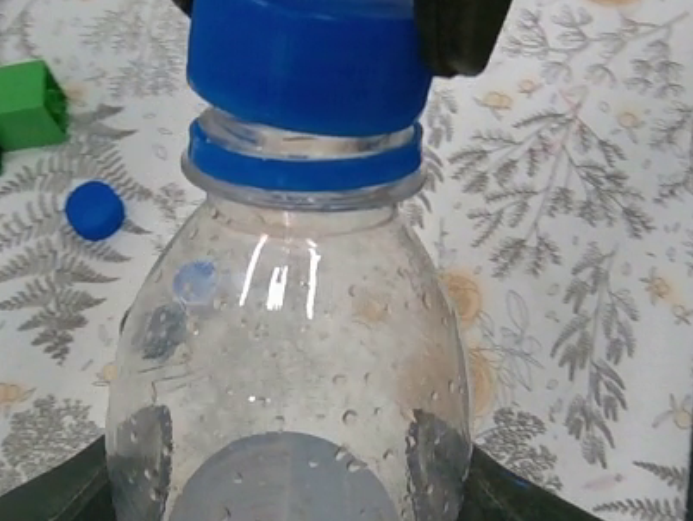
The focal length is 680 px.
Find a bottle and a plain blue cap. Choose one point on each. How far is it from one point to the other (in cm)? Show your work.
Bottle: at (288, 442), depth ≈ 8.7 cm
Plain blue cap: at (304, 45), depth ≈ 7.1 cm
Gap across the image ≈ 4.4 cm
Depth gap = 8.7 - 7.1 = 1.6 cm
Straight-line distance = √(gap across the image² + depth gap²) = √(4.4² + 1.6²) = 4.7 cm
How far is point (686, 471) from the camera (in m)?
0.293
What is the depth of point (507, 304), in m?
0.326
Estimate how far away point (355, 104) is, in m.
0.074
